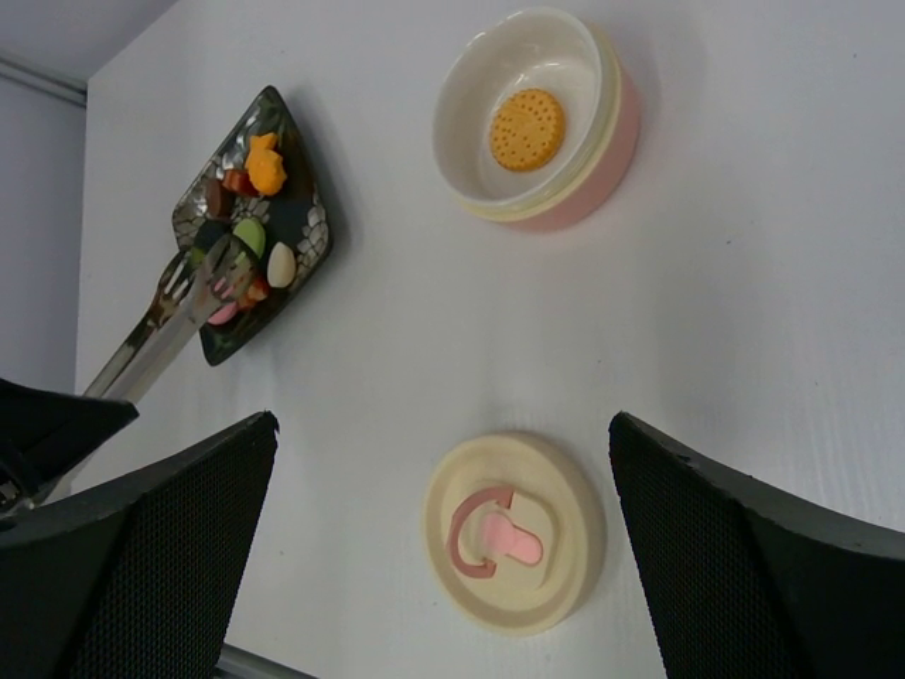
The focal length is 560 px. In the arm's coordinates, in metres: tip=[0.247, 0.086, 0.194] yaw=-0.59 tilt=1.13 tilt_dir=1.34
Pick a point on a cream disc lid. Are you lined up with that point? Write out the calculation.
Cream disc lid: pixel (514, 517)
Spot straight below the gripper: (647, 421)
Error right in the picture ≈ -0.074 m
Error up in the picture ≈ -0.055 m
Picture right, in the arm's axes = (cos(yaw), sin(yaw)) = (cos(-0.59), sin(-0.59)) = (0.831, -0.556)
Picture up, in the arm's axes = (-sin(yaw), cos(yaw)) = (0.556, 0.831)
Move = error right × picture right + error up × picture up = -0.074 × (0.831, -0.556) + (-0.055) × (0.556, 0.831) = (-0.092, -0.005) m
Goal = tip + move = (0.247, 0.086) + (-0.092, -0.005) = (0.155, 0.081) m
Length of the move = √((-0.092)² + (-0.005)²) = 0.092 m
Lined up (within 0.02 m)? 0.092 ≥ 0.02, so no
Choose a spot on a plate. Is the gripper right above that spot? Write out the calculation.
Plate: pixel (293, 215)
Spot straight below the gripper: (647, 421)
Error right in the picture ≈ -0.286 m
Error up in the picture ≈ 0.174 m
Picture right, in the arm's axes = (cos(yaw), sin(yaw)) = (cos(-0.59), sin(-0.59)) = (0.831, -0.556)
Picture up, in the arm's axes = (-sin(yaw), cos(yaw)) = (0.556, 0.831)
Move = error right × picture right + error up × picture up = -0.286 × (0.831, -0.556) + 0.174 × (0.556, 0.831) = (-0.141, 0.304) m
Goal = tip + move = (0.247, 0.086) + (-0.141, 0.304) = (0.106, 0.390) m
Length of the move = √((-0.141)² + 0.304²) = 0.335 m
Lined up (within 0.02 m)? 0.335 ≥ 0.02, so no
